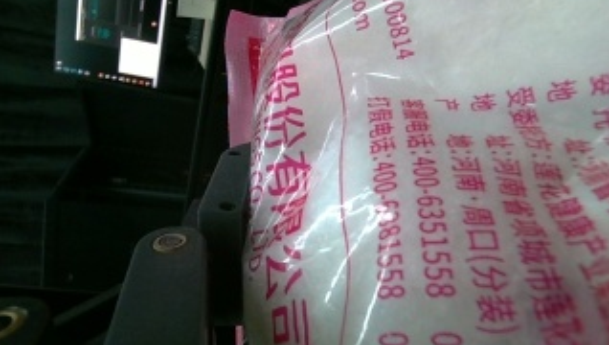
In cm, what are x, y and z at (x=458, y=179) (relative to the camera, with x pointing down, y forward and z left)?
(0.1, 7.2, -2.7)

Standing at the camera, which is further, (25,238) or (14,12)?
(25,238)

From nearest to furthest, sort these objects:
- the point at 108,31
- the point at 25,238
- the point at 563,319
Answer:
1. the point at 563,319
2. the point at 108,31
3. the point at 25,238

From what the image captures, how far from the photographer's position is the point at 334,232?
7.3cm

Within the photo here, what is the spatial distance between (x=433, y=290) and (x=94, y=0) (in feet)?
6.638

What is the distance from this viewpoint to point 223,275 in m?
0.082

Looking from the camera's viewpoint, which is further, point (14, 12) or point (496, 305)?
point (14, 12)

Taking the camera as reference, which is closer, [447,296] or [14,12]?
[447,296]

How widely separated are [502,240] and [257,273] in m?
0.043

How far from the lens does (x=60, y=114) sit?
2.025m

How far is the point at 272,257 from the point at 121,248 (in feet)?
5.411

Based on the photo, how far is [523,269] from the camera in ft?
0.209

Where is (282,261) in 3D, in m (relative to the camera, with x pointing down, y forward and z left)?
(0.016, 0.076, 0.004)

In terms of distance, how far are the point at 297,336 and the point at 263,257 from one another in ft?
0.051

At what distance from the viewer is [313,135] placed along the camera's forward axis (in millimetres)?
87

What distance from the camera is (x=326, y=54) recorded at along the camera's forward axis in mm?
91

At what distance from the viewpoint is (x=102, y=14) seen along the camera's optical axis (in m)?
1.740

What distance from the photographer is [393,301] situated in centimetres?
6.4

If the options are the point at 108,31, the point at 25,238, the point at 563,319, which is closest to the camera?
the point at 563,319

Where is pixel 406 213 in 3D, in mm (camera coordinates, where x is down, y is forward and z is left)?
(7, 70, -17)

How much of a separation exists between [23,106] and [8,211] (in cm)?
56.8

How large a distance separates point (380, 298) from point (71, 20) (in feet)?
6.720

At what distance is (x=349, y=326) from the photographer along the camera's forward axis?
0.066m
